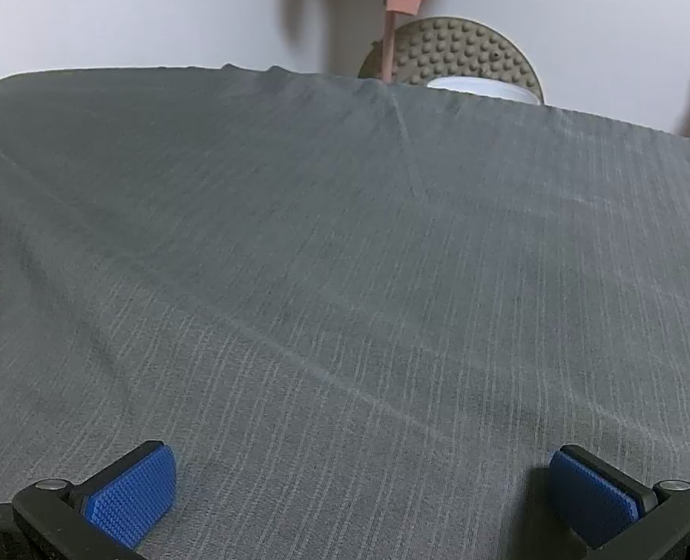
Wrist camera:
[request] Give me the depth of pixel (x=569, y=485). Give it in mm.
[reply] 121 mm.
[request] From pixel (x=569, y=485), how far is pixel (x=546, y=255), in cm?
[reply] 12.1 cm.
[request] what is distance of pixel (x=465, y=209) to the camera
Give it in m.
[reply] 0.251 m.
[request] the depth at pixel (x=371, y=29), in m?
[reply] 1.377 m.
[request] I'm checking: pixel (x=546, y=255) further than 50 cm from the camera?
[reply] No.
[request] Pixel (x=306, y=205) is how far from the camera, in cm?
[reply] 25.3 cm.
